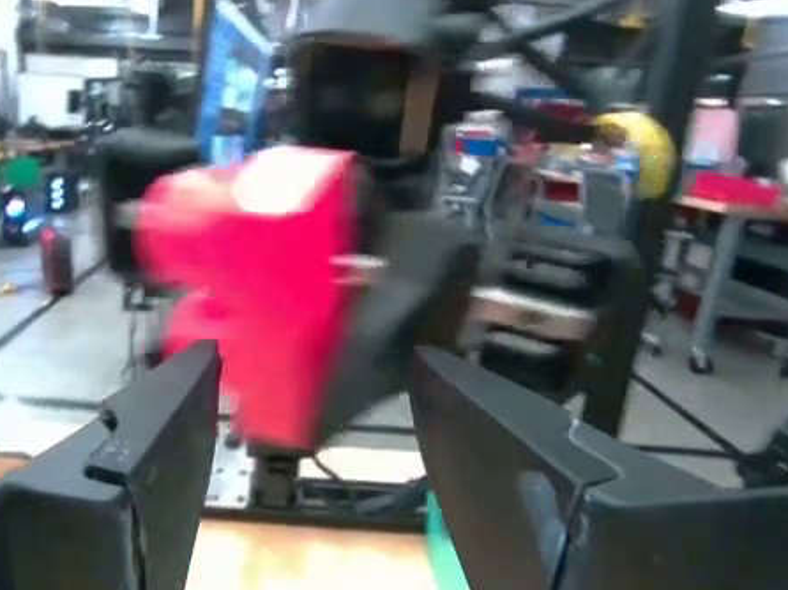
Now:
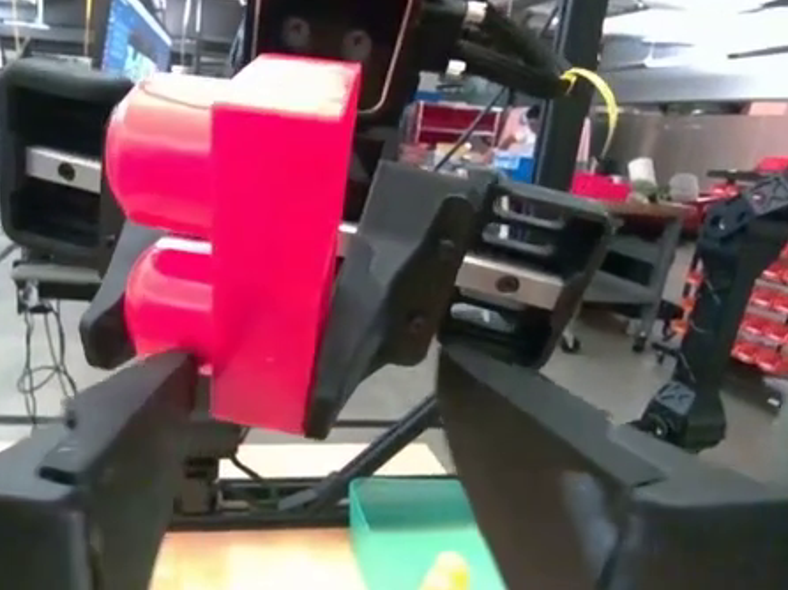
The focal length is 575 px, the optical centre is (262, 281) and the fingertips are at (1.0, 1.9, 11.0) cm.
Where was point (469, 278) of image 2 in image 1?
[492, 312]
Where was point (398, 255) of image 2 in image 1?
[405, 297]
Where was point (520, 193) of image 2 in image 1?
[545, 236]
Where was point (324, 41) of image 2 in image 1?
[357, 103]
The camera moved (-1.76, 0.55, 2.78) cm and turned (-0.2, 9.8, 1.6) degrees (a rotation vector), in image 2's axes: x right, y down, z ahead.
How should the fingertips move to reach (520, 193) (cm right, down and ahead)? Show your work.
In image 1: (545, 236)
Lens distortion: small
Without the rotation = (545, 236) rotated by (0.2, -9.8, -1.6) degrees = (430, 231)
Parallax in x = 430 - 520 = -90 px
Pixels from centre = 430 - 262 = 168 px
Depth = (focal length · move right - pixels from centre · move ahead) / parallax = (575 · (-1.76) - 168 · 2.78) / (-90) = (-1012 - 467.04) / (-90) = -1479.04 / (-90) = 16.4 cm
Right of the camera = (x - centre x) · depth / focal length = (520 - 262) · 16.4 / 575 = 7.4 cm
Down from the camera = (y - centre y) · depth / focal length = (193 - 281) · 16.4 / 575 = -2.5 cm
From the fingertips = (right, down, depth) - fingertips = (7.4, -2.5, 16.4) - (1.0, 1.9, 11.0) = (6.4, -4.4, 5.4) cm
If I closed now, would that point be between the fingertips? no
